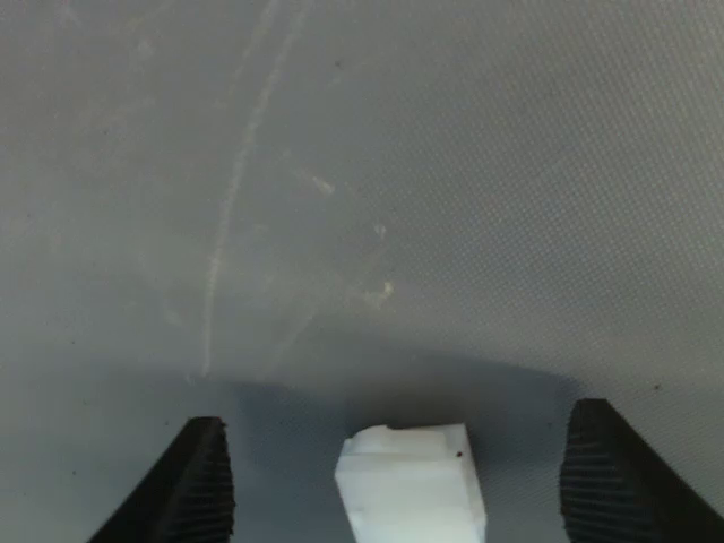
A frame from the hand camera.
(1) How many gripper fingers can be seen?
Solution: Two fingers
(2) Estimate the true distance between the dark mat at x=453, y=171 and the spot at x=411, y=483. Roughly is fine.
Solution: 6 centimetres
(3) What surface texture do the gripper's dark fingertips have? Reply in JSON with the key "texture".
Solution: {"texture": "ridged"}
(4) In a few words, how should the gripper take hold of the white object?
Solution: Gently, by its left and right sides
